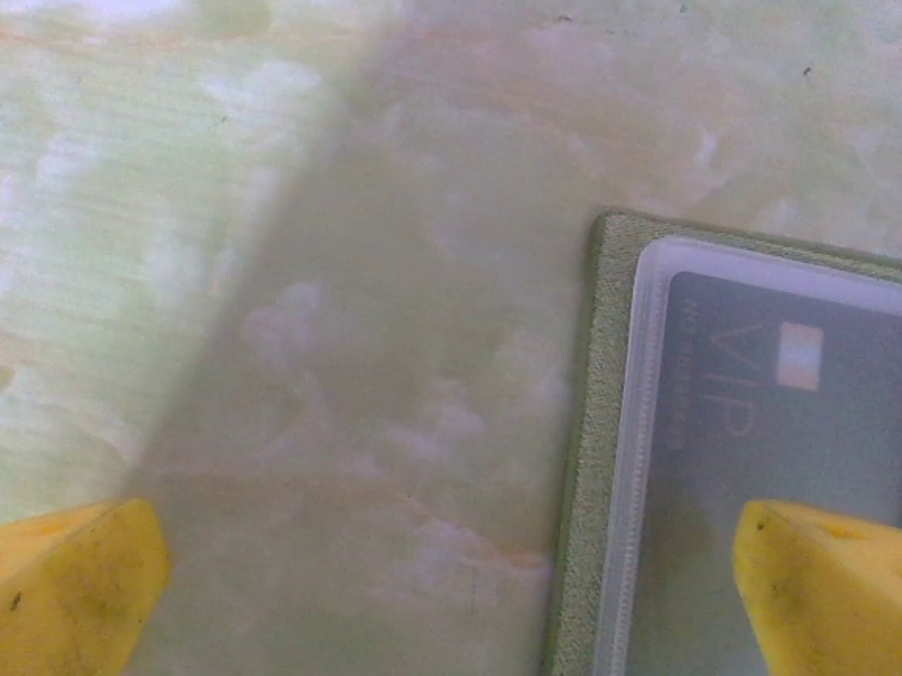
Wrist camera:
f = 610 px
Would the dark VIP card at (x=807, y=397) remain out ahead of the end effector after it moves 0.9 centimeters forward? yes
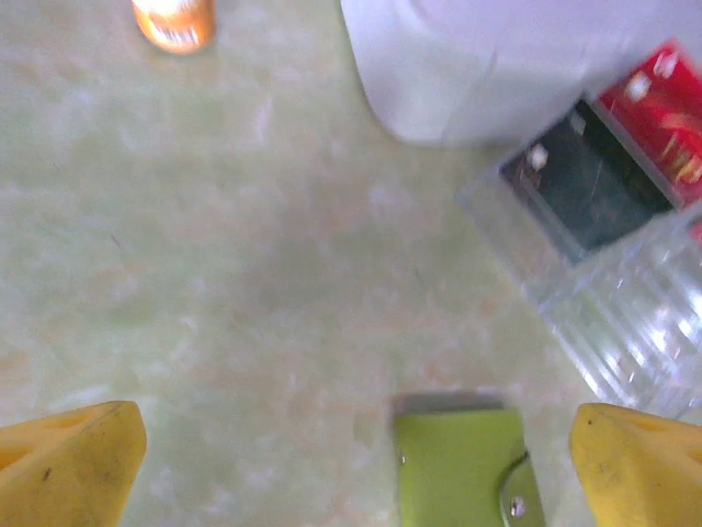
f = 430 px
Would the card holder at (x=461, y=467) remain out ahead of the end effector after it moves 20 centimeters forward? no
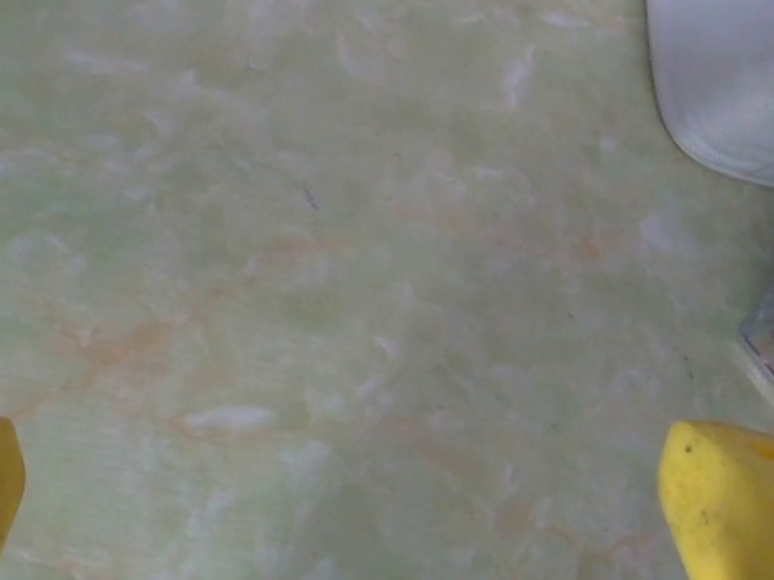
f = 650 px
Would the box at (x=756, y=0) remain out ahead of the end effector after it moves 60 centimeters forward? no
